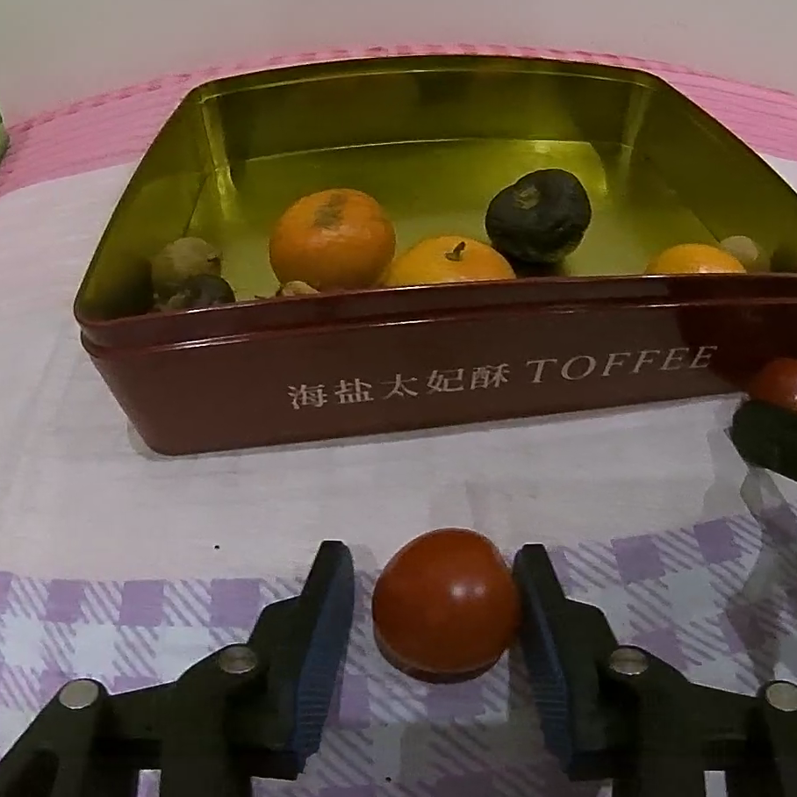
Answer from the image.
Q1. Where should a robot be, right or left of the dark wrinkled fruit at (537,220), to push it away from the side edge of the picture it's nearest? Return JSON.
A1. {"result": "right"}

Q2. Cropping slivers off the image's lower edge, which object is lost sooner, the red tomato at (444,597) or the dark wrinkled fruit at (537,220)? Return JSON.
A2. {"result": "the red tomato"}

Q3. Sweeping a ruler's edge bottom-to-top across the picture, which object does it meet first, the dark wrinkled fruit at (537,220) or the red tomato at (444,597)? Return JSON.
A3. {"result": "the red tomato"}

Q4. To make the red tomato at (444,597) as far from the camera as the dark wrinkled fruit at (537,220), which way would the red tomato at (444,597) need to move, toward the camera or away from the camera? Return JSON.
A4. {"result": "away from the camera"}

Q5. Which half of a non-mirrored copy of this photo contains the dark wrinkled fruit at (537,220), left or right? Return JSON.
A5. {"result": "right"}

